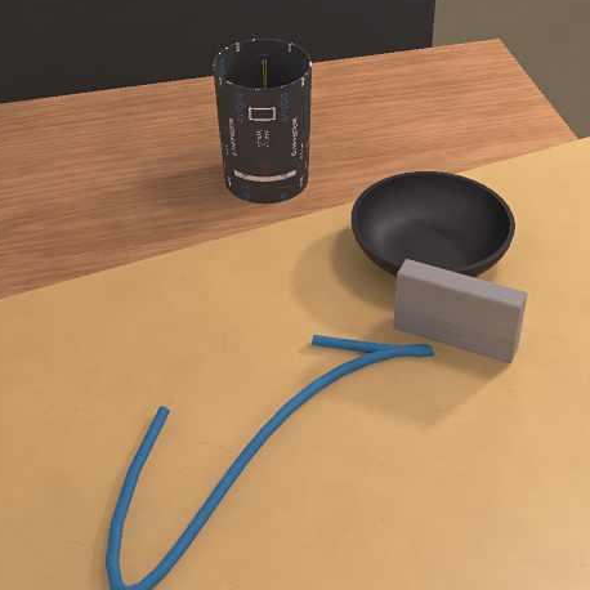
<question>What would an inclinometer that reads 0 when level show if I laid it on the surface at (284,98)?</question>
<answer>89°.</answer>
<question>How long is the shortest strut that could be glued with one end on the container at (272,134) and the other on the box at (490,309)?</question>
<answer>12.0 cm.</answer>
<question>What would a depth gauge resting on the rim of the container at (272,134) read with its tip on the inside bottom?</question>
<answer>7.5 cm.</answer>
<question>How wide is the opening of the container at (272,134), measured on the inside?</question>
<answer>5.5 cm.</answer>
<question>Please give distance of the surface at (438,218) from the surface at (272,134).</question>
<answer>11.0 cm.</answer>
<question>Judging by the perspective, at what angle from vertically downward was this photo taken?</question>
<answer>48°.</answer>
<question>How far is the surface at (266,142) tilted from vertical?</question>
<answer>2°.</answer>
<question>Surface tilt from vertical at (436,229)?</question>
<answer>89°.</answer>
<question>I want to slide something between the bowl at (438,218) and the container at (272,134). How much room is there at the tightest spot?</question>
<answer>4.9 cm.</answer>
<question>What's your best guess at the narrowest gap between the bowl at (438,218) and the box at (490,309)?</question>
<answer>0.8 cm.</answer>
